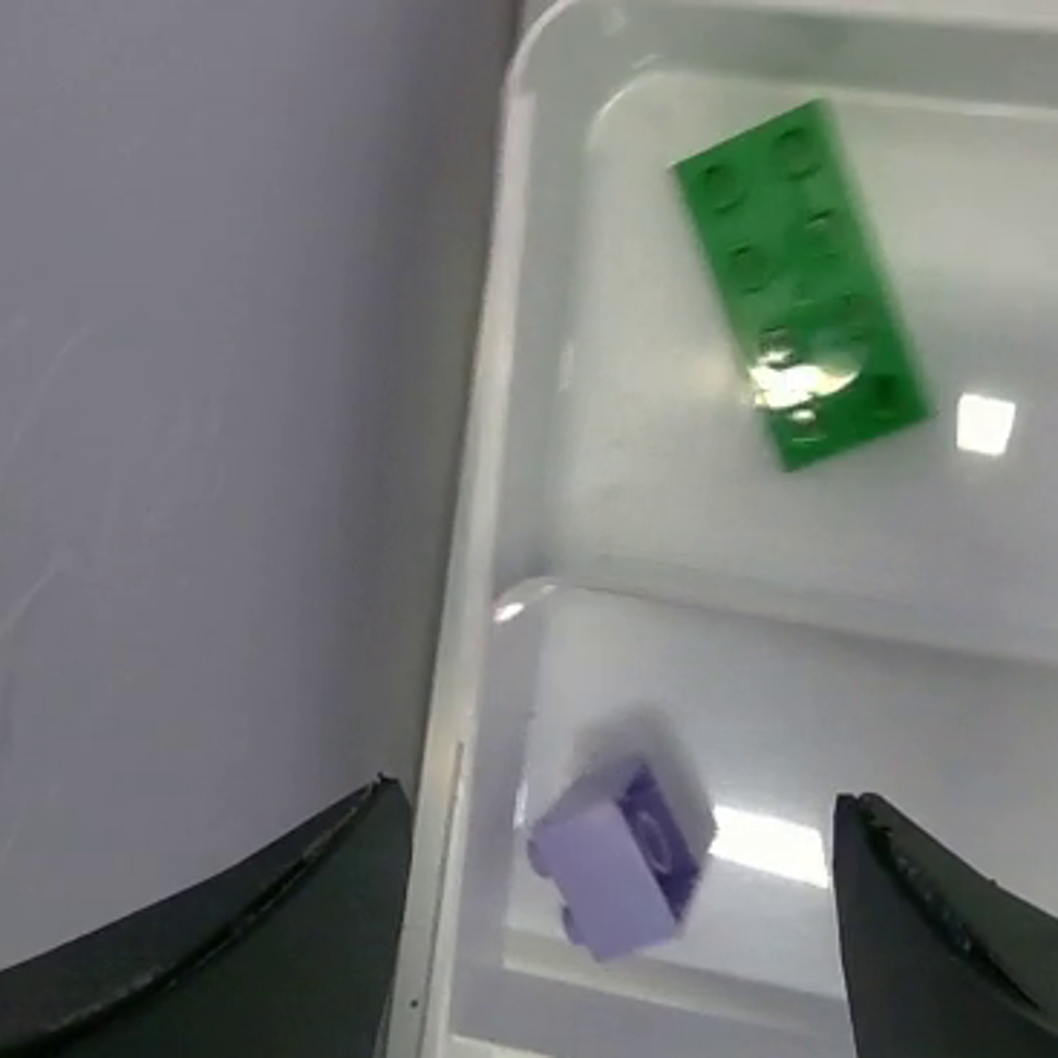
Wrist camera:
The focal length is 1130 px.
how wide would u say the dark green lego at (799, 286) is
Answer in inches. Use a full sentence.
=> Measured across, the dark green lego at (799, 286) comes to 1.2 in.
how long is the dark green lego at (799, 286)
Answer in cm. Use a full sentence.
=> The physical length of the dark green lego at (799, 286) comes to roughly 6.3 cm.
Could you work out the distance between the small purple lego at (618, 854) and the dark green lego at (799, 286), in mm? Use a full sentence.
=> The small purple lego at (618, 854) and the dark green lego at (799, 286) are 116 mm apart.
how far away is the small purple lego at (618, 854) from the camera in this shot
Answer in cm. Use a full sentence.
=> From the lens, the small purple lego at (618, 854) is about 22.4 cm away.
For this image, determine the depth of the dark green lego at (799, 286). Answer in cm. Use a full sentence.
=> The dark green lego at (799, 286) sits 21.6 cm from the camera.
